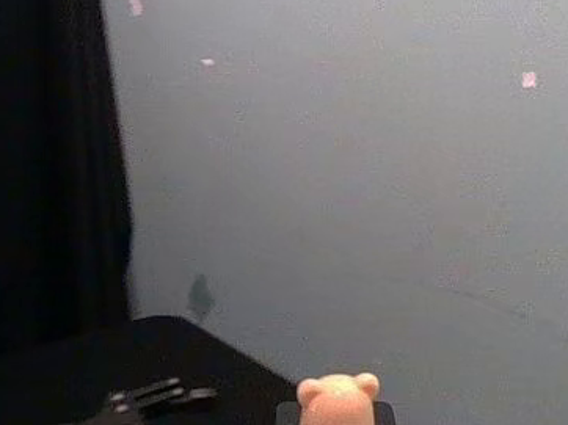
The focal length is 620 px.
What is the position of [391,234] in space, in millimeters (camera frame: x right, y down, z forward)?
(101, 21, 578)

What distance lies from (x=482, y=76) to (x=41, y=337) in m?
0.818

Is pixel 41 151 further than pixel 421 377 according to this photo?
Yes

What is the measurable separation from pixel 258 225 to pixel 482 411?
0.335 meters

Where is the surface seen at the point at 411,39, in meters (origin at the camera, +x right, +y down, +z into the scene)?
(0.109, -0.147, 0.525)

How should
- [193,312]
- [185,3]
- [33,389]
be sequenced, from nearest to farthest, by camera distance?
[33,389] < [185,3] < [193,312]

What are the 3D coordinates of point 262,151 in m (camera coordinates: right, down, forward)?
(-0.024, -0.070, 0.712)

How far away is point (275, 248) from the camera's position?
724 mm

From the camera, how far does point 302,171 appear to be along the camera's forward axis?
664 millimetres

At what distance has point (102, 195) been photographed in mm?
981

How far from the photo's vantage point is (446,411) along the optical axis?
560mm

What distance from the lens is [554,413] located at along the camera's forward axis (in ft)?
1.554

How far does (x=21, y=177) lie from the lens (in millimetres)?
949

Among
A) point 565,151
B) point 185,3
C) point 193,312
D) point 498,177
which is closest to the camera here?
point 565,151

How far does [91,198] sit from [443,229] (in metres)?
0.623

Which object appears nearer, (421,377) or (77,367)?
(421,377)

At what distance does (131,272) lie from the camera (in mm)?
1051

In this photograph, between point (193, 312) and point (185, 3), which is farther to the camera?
point (193, 312)

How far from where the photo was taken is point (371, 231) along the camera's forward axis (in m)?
0.599

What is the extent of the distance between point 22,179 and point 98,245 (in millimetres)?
150

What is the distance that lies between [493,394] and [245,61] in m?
0.439

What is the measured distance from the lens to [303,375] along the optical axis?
723mm

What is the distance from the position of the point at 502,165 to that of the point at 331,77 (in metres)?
0.204
